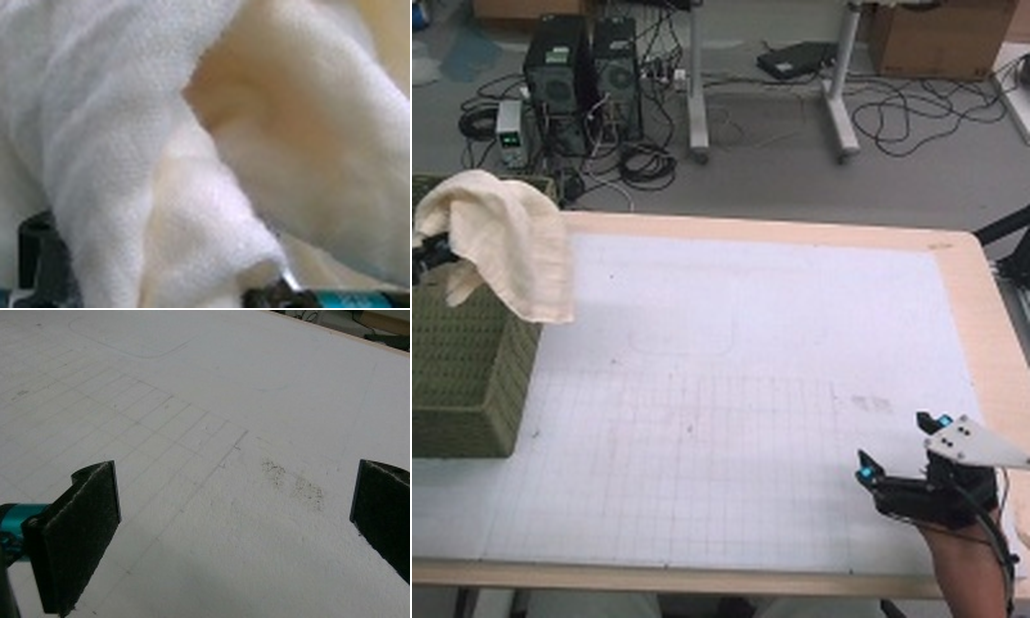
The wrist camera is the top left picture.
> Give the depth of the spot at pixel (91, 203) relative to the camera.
Approx. 8.6 centimetres.
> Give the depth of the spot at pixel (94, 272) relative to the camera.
Approx. 8.3 centimetres.
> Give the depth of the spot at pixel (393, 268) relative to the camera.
Approx. 10.0 centimetres.
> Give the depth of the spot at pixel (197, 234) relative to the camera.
Approx. 8.4 centimetres.
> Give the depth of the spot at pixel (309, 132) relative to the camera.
Approx. 10.3 centimetres.
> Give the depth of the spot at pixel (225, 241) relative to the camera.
Approx. 8.3 centimetres.
